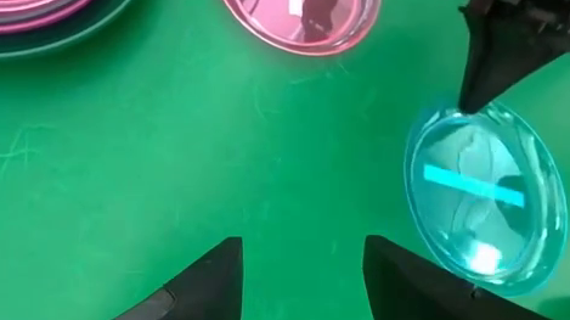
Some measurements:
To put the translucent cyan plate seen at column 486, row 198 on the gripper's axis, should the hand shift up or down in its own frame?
down
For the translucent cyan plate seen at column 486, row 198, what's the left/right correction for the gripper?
right 19.9 cm
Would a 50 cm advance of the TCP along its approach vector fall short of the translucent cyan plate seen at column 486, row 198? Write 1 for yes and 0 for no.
0
